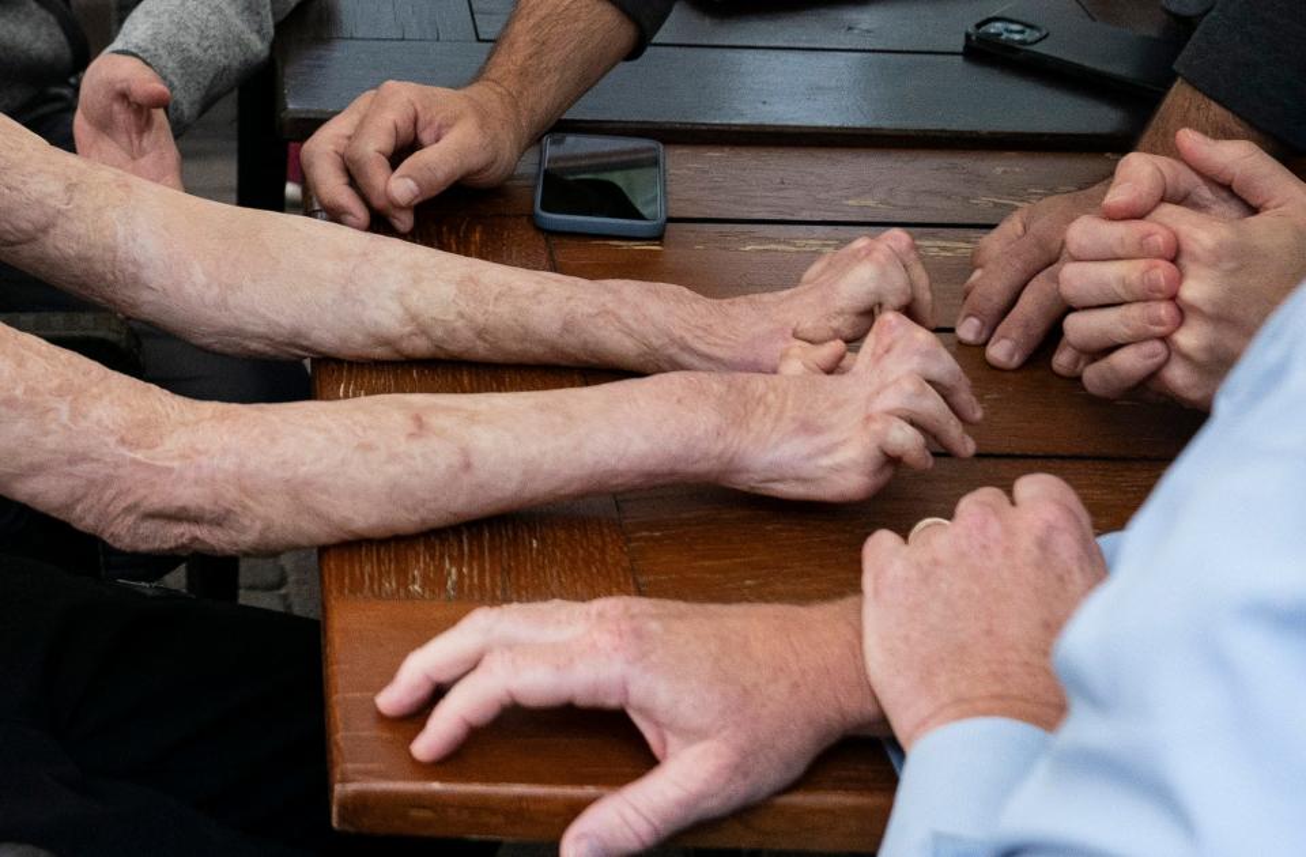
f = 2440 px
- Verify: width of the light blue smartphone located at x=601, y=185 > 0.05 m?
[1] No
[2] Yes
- 2
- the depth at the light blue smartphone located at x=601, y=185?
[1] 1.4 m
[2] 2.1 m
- 1
